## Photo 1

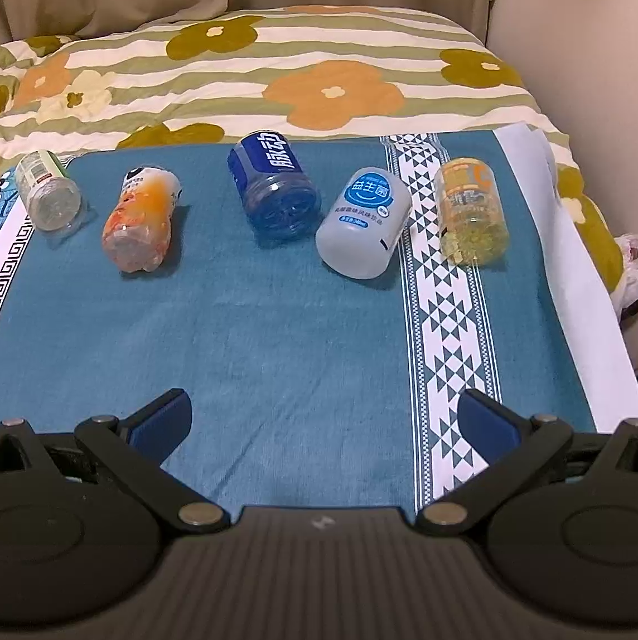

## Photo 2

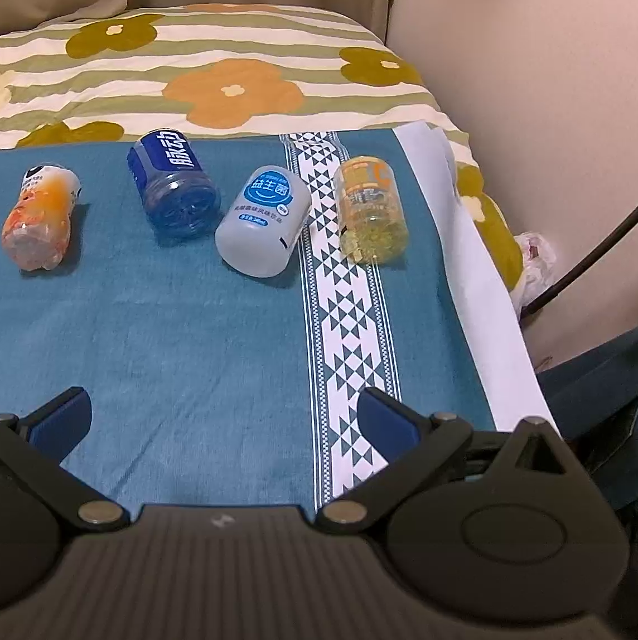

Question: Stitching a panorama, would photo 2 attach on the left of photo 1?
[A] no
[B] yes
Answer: A

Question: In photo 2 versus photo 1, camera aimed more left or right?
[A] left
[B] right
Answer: B

